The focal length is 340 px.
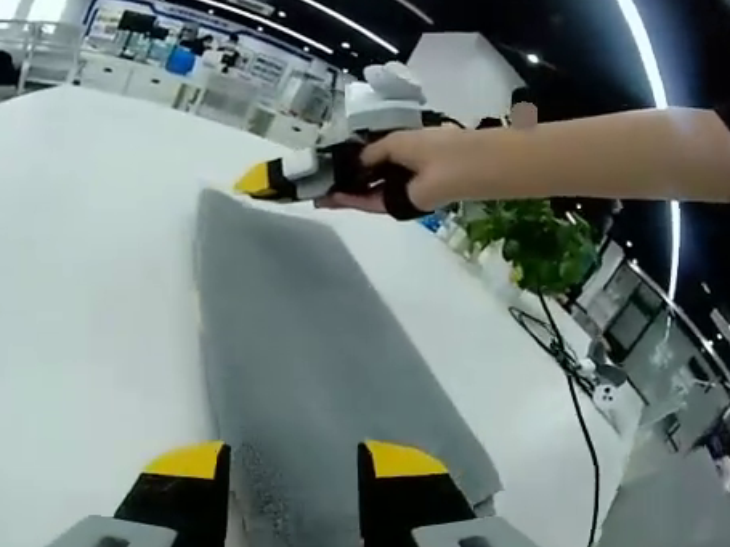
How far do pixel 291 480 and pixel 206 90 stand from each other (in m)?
2.804

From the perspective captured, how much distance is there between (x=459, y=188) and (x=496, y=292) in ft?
2.154

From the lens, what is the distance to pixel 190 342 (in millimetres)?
183

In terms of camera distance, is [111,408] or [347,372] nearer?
[111,408]

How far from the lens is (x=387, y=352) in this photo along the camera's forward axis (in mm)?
286

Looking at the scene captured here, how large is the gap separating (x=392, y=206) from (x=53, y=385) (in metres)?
0.276

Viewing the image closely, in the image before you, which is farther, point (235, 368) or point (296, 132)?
point (296, 132)

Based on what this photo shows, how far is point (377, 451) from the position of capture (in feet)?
0.327

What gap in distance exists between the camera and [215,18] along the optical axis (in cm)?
444.0

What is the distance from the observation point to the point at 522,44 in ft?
9.362

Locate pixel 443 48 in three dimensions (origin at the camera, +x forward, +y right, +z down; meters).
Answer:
(3.349, 1.051, -2.655)

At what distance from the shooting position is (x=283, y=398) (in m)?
0.182

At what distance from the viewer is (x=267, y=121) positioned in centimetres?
250.5

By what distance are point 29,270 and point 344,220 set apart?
505 millimetres

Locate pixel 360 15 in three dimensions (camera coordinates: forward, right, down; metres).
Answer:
(3.969, 0.118, -3.805)

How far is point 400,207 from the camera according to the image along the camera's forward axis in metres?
0.288

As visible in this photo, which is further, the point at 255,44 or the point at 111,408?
the point at 255,44
